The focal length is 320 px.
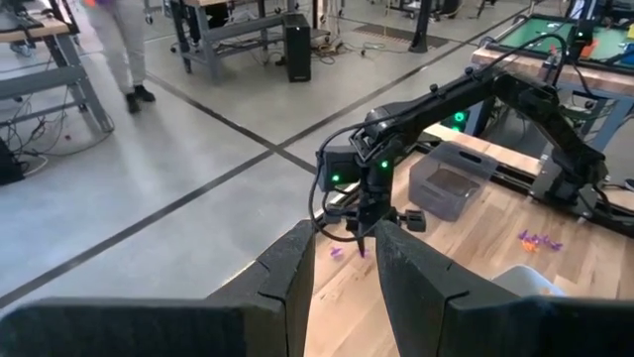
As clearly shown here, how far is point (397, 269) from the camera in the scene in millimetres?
83

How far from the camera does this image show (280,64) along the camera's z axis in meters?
3.951

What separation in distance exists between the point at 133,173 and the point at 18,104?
4.136ft

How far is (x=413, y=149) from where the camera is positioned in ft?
3.028

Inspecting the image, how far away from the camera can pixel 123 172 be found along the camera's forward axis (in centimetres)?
228.8

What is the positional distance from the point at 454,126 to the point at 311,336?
7.017 ft

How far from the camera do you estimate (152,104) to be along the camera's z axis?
314.0 cm

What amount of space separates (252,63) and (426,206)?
3734 mm

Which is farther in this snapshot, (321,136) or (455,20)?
(455,20)

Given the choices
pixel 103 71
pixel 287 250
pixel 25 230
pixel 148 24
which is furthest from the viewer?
pixel 148 24

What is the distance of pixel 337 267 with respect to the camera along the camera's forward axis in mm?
617

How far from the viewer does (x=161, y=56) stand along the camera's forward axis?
4236 mm

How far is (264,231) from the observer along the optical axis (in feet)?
6.062

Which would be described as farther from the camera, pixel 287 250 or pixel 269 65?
pixel 269 65

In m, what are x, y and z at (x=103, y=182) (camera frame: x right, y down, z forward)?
(-1.487, 0.013, 2.194)

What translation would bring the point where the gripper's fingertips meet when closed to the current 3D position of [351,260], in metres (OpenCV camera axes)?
(0.053, 0.136, 0.520)

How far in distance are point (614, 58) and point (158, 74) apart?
13.184ft

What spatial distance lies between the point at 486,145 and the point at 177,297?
146.0cm

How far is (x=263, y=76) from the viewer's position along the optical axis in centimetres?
367.9

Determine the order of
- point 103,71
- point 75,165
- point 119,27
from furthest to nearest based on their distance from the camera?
point 103,71 > point 119,27 > point 75,165

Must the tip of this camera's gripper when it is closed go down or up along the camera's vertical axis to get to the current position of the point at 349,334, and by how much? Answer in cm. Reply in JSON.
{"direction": "down", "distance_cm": 22.8}

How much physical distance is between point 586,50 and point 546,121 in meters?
1.435

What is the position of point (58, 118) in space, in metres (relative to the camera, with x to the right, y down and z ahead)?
(-2.307, -0.554, 2.812)

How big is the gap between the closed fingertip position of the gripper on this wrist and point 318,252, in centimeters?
55.0

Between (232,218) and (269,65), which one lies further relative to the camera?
(269,65)

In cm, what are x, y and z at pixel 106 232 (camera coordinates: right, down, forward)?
(-122.7, 29.7, 183.5)

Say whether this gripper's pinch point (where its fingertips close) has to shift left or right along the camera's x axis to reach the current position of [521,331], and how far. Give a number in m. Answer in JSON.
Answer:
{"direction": "right", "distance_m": 0.017}
